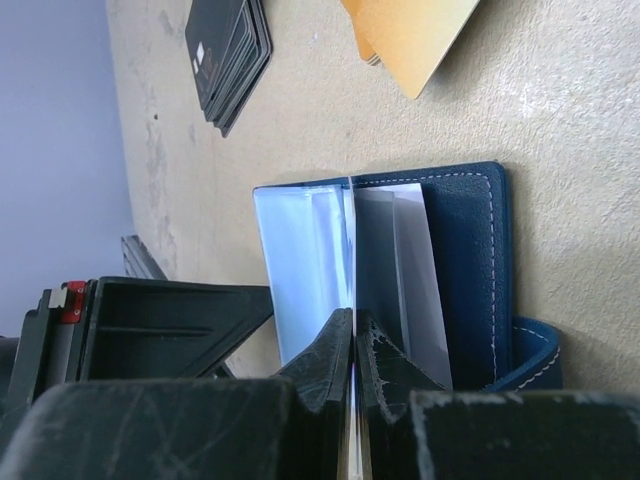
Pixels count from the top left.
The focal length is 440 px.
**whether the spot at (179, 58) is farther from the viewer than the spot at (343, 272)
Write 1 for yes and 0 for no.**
1

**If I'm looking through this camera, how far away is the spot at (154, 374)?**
20.7 cm

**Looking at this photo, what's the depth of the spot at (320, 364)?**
9.2 cm

